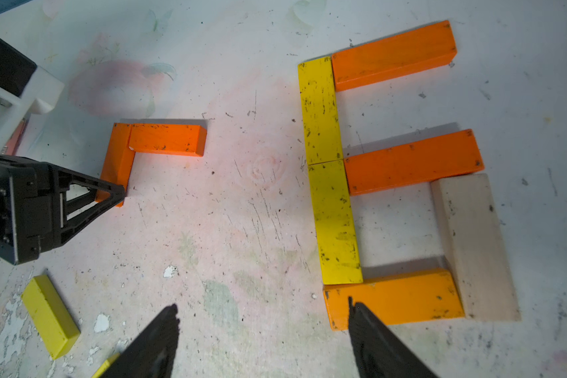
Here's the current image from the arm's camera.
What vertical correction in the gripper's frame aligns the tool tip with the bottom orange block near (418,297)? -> It's 47 mm down in the gripper's frame.
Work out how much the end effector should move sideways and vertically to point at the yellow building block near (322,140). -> That's 54 mm right and 34 mm up.
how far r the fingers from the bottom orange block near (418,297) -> About 129 mm.
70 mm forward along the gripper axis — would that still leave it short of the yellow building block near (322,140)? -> Yes
